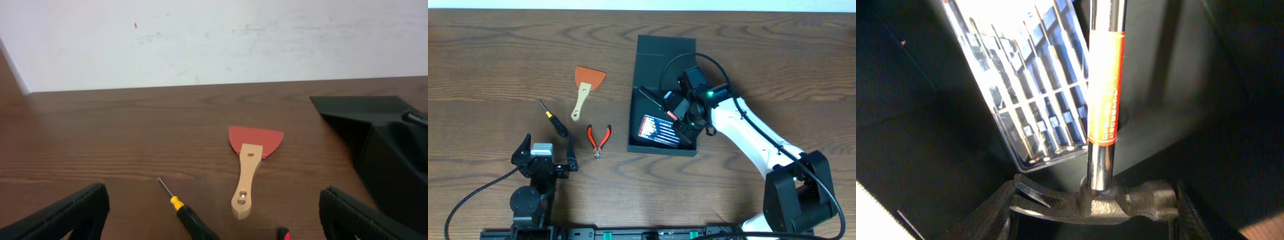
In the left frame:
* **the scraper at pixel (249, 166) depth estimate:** 0.31 m
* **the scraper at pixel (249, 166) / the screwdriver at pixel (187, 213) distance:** 0.11 m
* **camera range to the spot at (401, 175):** 0.23 m
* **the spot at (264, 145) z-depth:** 0.35 m
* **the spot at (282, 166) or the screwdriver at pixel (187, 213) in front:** the screwdriver at pixel (187, 213)
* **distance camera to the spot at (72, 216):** 0.07 m
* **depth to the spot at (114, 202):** 0.29 m
